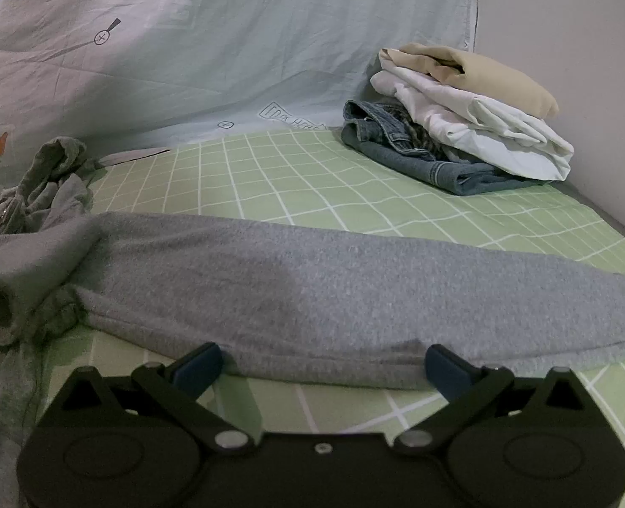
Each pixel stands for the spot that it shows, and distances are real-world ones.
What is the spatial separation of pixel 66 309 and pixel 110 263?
0.057 meters

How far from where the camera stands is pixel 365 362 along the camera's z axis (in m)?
0.142

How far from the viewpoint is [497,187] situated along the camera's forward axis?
1.133ft

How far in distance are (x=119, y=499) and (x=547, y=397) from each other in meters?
0.093

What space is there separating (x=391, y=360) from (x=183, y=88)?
0.508 m

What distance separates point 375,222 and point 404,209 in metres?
0.041

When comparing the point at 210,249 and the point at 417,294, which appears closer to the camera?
the point at 417,294

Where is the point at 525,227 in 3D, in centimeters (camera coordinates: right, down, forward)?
(21.6, -3.0, 26.8)

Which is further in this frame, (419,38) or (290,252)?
(419,38)

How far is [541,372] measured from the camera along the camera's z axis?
0.383ft

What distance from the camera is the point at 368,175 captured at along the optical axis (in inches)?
13.80

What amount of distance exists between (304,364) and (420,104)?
382 millimetres

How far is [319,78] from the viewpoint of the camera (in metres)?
0.519

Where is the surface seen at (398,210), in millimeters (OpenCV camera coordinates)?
(78, -40, 278)

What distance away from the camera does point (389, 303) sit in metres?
0.179

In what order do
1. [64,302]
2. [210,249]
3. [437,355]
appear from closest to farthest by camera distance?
[437,355] → [64,302] → [210,249]

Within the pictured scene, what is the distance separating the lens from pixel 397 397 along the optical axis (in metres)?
0.131

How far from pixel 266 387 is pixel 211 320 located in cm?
4.5

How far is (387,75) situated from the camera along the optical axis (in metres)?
0.471

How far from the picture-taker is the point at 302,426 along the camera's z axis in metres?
0.120

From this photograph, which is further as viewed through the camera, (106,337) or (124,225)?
(124,225)

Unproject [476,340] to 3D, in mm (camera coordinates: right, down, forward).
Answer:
(91, 47, 152)

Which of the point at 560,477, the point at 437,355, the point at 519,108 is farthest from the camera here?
the point at 519,108
